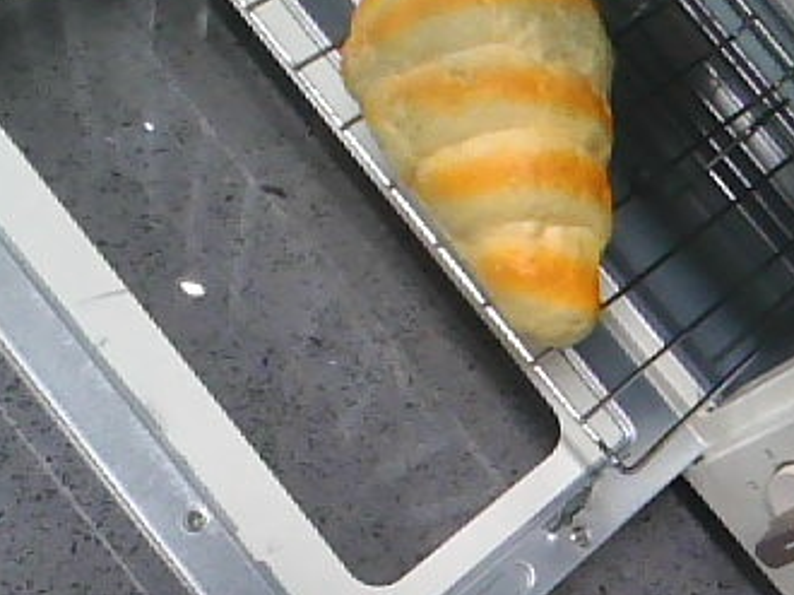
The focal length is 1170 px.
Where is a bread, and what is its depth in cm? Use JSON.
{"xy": [480, 49], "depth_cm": 33.1}
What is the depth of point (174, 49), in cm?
43.0
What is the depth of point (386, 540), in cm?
39.7
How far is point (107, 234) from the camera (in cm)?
39.6
